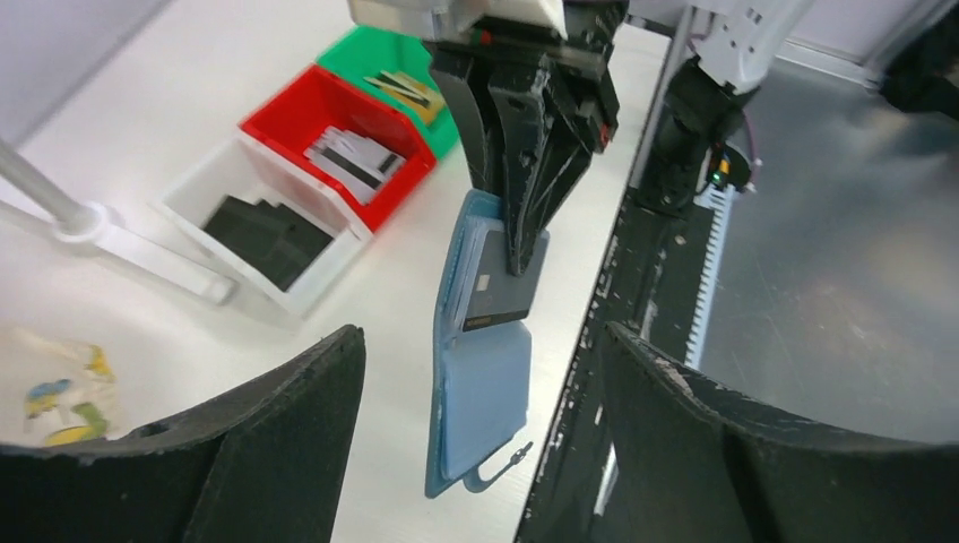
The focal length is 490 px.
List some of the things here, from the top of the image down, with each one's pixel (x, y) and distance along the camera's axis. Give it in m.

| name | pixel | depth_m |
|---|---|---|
| green plastic bin | [363, 52] | 0.614 |
| red plastic bin | [318, 98] | 0.590 |
| white plastic bin | [242, 167] | 0.547 |

